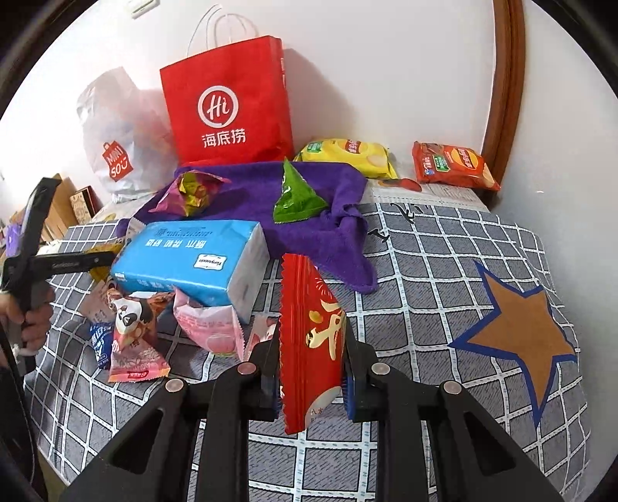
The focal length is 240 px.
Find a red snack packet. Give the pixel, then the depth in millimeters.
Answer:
(309, 343), 77 millimeters

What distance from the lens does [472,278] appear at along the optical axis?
0.730ft

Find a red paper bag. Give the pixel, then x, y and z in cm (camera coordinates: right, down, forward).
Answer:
[232,103], at (-14.1, -27.5, 32.8)

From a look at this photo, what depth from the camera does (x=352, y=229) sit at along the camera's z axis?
0.238 metres

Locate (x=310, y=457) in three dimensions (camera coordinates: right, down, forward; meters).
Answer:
(-0.002, 0.127, 0.118)

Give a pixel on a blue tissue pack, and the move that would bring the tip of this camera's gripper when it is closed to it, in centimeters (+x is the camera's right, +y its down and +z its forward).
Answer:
(194, 263), offset (-10.0, -3.6, 5.1)

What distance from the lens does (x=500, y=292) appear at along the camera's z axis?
0.206 metres

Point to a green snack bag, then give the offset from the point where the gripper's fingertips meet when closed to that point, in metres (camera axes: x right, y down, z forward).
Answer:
(295, 195), offset (-0.024, -0.120, 0.162)

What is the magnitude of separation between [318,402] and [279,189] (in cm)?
34.7

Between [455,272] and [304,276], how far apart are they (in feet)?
0.726

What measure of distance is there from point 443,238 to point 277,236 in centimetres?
20.7

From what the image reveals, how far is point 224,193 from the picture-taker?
1.241 feet

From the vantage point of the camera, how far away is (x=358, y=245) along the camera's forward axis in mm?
233

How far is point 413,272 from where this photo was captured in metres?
0.235

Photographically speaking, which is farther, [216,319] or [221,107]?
[221,107]

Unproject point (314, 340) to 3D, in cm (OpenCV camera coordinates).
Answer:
(0.0, 2.7, 7.9)

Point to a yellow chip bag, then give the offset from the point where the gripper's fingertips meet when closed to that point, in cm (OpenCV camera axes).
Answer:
(347,154), offset (6.0, -23.4, 27.3)

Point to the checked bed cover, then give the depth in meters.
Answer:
[443,270], 0.236 meters

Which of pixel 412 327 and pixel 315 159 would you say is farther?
pixel 315 159

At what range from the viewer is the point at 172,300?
0.557ft

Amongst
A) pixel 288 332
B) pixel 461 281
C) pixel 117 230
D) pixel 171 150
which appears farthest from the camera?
pixel 171 150

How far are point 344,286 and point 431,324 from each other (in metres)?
0.091

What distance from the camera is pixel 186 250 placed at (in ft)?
0.625
